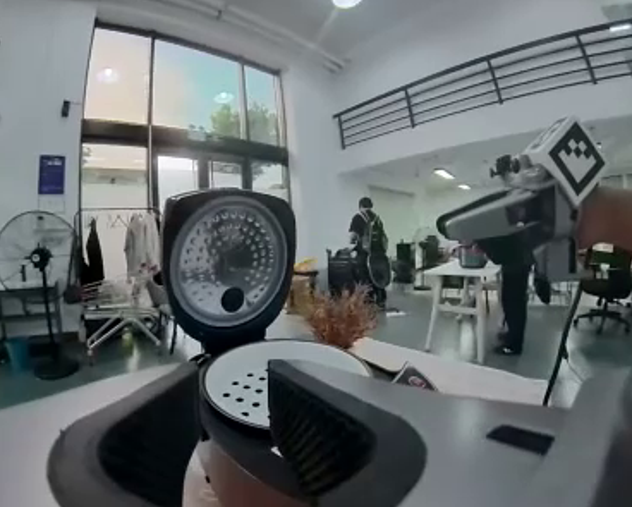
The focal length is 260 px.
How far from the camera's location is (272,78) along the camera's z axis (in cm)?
462.9

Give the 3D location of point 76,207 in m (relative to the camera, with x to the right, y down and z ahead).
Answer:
(-2.535, -0.490, 1.980)

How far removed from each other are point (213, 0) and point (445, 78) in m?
4.004

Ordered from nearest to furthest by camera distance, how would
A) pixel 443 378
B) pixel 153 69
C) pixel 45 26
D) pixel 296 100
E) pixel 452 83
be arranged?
pixel 443 378 → pixel 45 26 → pixel 153 69 → pixel 452 83 → pixel 296 100

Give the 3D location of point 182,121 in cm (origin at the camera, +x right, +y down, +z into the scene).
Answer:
(-187.2, -199.4, 319.4)

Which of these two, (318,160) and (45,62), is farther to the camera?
(318,160)

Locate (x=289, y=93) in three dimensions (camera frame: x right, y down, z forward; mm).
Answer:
(-371, -3140, 4624)

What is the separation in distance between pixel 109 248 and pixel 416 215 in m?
6.534

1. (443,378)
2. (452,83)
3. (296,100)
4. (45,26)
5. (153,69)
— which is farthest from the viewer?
(296,100)

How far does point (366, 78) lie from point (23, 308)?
6.782 meters

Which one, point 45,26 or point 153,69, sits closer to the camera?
point 45,26

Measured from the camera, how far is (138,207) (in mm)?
2743

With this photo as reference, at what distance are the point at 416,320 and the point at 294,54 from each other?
5.306 meters

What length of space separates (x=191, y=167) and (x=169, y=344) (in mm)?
2509

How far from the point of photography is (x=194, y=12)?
2852mm

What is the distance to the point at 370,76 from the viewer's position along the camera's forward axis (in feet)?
15.998

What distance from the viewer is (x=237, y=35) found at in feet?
11.669

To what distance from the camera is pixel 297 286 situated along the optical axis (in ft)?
12.632

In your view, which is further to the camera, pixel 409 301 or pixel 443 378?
pixel 409 301

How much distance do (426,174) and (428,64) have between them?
2385mm

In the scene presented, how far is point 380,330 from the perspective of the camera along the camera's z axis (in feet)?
10.337

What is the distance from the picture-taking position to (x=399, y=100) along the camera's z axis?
458.9 centimetres

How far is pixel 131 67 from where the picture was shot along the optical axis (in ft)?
8.211
